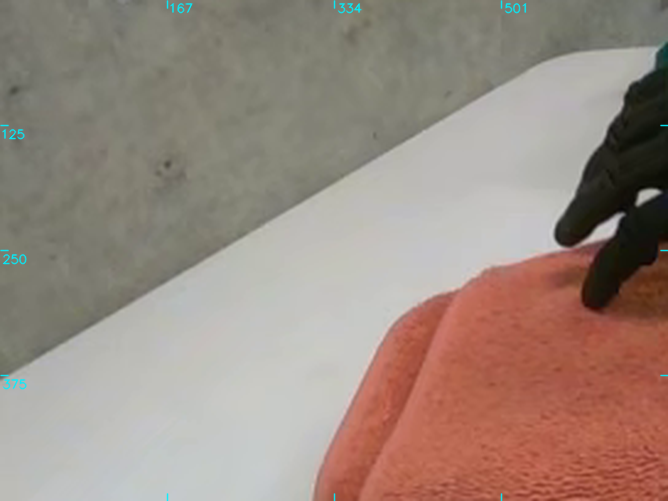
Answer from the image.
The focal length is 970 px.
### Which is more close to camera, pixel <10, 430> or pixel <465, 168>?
pixel <10, 430>

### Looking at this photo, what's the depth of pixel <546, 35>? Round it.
38 in

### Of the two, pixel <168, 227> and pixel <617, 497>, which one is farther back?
pixel <168, 227>

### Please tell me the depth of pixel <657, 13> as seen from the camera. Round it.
43 in

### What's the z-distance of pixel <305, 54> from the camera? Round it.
32 in

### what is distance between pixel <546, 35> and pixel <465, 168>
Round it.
12 in

